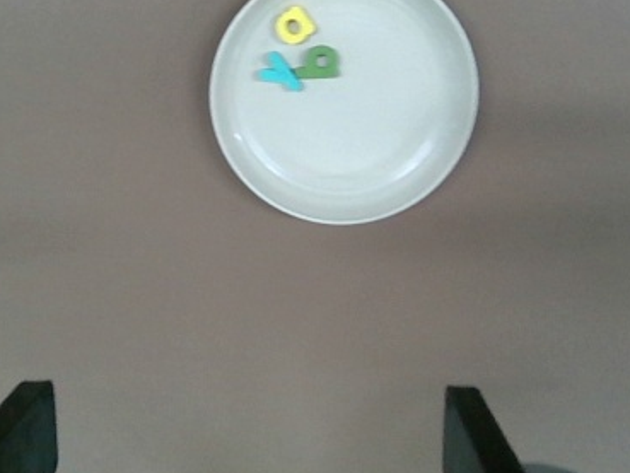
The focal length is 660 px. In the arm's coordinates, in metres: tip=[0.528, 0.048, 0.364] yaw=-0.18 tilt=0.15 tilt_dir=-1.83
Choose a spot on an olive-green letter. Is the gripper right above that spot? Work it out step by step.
Olive-green letter: at (321, 60)
Where the gripper would land: (285, 115)
Error right in the image ≈ 0.028 m
Error up in the image ≈ 0.043 m
Image right, in the arm's axes = (cos(yaw), sin(yaw)) = (cos(-0.18), sin(-0.18)) = (0.984, -0.179)
Image up, in the arm's axes = (-sin(yaw), cos(yaw)) = (0.179, 0.984)
Move = error right × image right + error up × image up = 0.028 × (0.984, -0.179) + 0.043 × (0.179, 0.984) = (0.035, 0.037) m
Goal = tip + move = (0.528, 0.048) + (0.035, 0.037) = (0.563, 0.085) m
Length of the move = √(0.035² + 0.037²) = 0.051 m
Lined up (within 0.02 m)? 0.051 ≥ 0.02, so no
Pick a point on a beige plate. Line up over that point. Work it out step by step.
Beige plate: at (362, 139)
Where the gripper would land: (285, 115)
Error right in the image ≈ 0.059 m
Error up in the image ≈ -0.020 m
Image right, in the arm's axes = (cos(yaw), sin(yaw)) = (cos(-0.18), sin(-0.18)) = (0.984, -0.179)
Image up, in the arm's axes = (-sin(yaw), cos(yaw)) = (0.179, 0.984)
Move = error right × image right + error up × image up = 0.059 × (0.984, -0.179) + (-0.020) × (0.179, 0.984) = (0.054, -0.030) m
Goal = tip + move = (0.528, 0.048) + (0.054, -0.030) = (0.582, 0.018) m
Length of the move = √(0.054² + (-0.030)²) = 0.062 m
Already lined up (within 0.02 m)? 0.062 ≥ 0.02, so no
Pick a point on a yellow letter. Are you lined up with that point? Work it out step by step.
Yellow letter: at (292, 26)
Where the gripper would land: (285, 115)
Error right in the image ≈ 0.007 m
Error up in the image ≈ 0.068 m
Image right, in the arm's axes = (cos(yaw), sin(yaw)) = (cos(-0.18), sin(-0.18)) = (0.984, -0.179)
Image up, in the arm's axes = (-sin(yaw), cos(yaw)) = (0.179, 0.984)
Move = error right × image right + error up × image up = 0.007 × (0.984, -0.179) + 0.068 × (0.179, 0.984) = (0.019, 0.066) m
Goal = tip + move = (0.528, 0.048) + (0.019, 0.066) = (0.547, 0.114) m
Length of the move = √(0.019² + 0.066²) = 0.069 m
Lined up (within 0.02 m)? 0.069 ≥ 0.02, so no
